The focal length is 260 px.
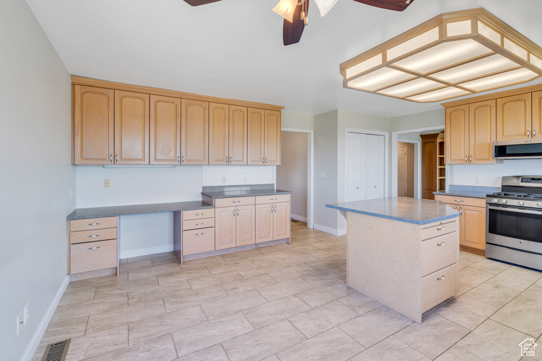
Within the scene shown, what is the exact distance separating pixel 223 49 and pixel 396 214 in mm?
2158

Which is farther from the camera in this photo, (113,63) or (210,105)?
(210,105)

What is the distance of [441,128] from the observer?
15.1 feet

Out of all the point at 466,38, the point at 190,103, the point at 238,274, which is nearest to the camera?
the point at 466,38

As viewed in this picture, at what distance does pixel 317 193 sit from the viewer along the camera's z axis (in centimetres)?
527

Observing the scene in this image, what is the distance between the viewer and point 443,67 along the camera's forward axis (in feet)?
7.57

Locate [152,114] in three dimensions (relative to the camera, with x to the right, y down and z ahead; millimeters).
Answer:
(-1606, -898, 3502)

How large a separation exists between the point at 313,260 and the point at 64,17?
11.7ft

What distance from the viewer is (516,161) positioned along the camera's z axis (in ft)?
12.5

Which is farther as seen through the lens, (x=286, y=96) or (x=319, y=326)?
(x=286, y=96)

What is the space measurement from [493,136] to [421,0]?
3.16 m

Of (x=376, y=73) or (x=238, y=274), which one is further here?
(x=238, y=274)

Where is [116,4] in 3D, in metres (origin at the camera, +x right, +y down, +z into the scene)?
(-1.04, -1.18, 1.73)

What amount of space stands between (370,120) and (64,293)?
17.7 ft

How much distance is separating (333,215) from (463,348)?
10.2 ft

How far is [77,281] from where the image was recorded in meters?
2.94

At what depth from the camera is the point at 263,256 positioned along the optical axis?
150 inches

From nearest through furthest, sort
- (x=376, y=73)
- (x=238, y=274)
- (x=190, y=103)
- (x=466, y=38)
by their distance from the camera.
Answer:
(x=466, y=38), (x=376, y=73), (x=238, y=274), (x=190, y=103)

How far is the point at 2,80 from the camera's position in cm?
143

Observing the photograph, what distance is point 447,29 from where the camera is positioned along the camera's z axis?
1.85 meters

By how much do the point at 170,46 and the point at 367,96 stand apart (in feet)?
9.18

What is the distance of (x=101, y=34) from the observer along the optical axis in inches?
83.2

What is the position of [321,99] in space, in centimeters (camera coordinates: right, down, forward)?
(78, -127, 402)
